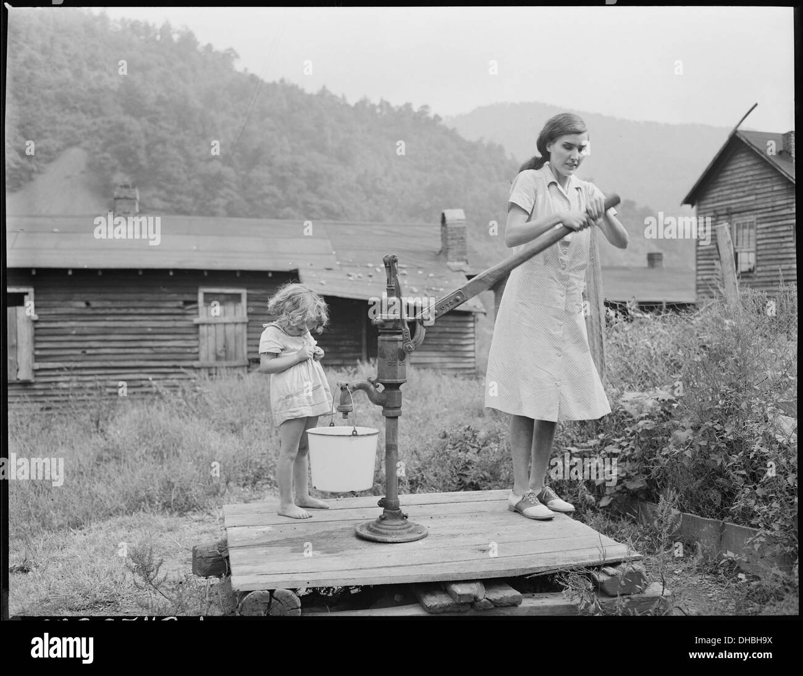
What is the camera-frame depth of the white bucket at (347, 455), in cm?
302.5
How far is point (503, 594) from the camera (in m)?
2.57
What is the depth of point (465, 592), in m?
2.52
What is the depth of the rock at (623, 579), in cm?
265.8
